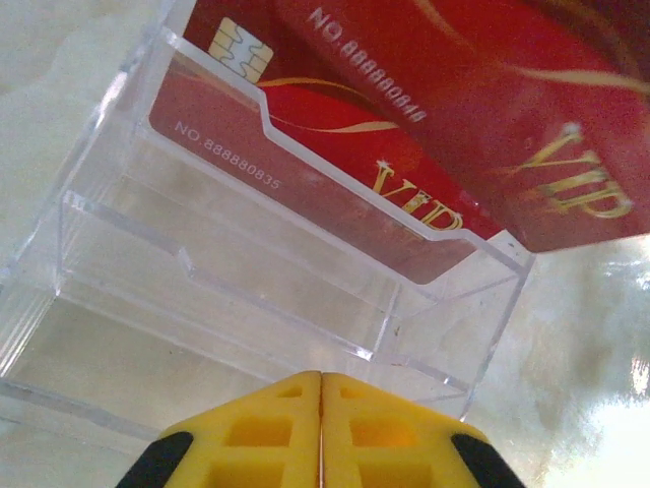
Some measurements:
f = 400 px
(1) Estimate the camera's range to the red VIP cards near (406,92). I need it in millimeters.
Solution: 75 mm
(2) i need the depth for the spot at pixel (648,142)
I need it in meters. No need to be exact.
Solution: 0.07 m
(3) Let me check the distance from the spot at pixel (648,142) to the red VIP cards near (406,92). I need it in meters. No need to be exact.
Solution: 0.04 m
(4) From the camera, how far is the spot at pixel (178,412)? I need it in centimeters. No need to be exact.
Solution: 12 cm
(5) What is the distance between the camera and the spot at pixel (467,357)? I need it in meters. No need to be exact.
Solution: 0.17 m
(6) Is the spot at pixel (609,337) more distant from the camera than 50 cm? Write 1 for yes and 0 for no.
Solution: 0
